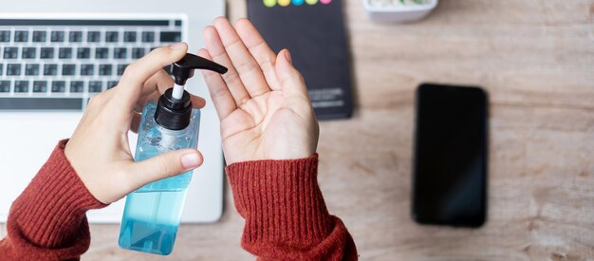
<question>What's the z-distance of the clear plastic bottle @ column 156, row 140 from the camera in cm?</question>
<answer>~68.1 centimeters</answer>
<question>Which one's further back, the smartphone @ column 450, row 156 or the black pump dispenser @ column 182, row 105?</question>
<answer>The smartphone</answer>
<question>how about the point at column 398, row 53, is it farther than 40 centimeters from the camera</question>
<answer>Yes</answer>
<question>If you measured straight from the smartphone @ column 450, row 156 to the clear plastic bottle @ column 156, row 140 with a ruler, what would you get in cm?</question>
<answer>~31.8 centimeters</answer>
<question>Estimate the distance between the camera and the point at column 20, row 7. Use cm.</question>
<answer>~82.9 centimeters</answer>
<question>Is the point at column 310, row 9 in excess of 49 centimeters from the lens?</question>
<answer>Yes</answer>
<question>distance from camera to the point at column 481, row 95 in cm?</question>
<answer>~85.0 centimeters</answer>
